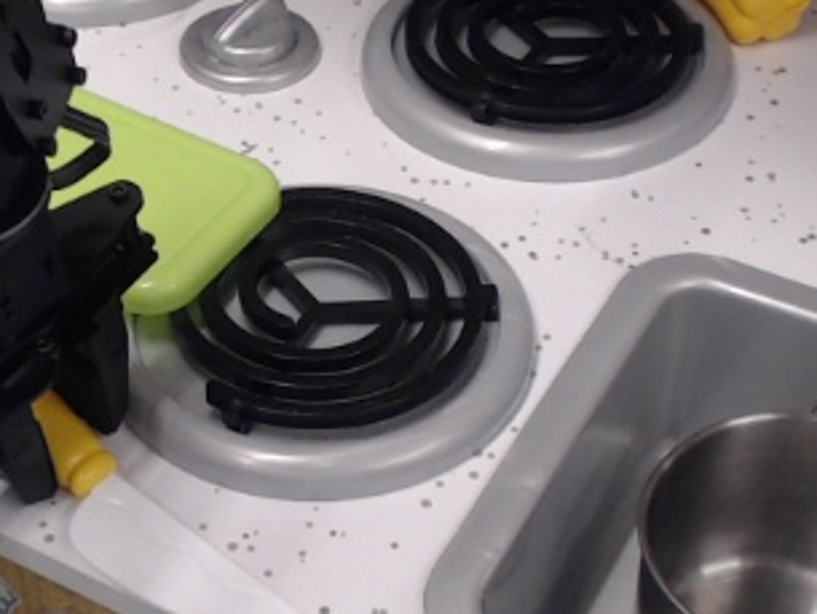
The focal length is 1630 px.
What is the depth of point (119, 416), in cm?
47.9
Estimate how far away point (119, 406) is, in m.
0.476
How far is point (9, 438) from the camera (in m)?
0.432
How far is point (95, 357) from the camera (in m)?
0.456
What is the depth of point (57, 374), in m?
0.480
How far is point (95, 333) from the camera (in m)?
0.445
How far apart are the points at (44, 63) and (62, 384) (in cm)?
13.1
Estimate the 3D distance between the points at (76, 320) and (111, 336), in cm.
1.1
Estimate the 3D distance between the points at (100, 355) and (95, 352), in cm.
0.2
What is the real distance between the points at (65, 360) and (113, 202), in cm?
5.1
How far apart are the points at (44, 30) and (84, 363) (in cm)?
11.7
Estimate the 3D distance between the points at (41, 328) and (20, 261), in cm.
2.3
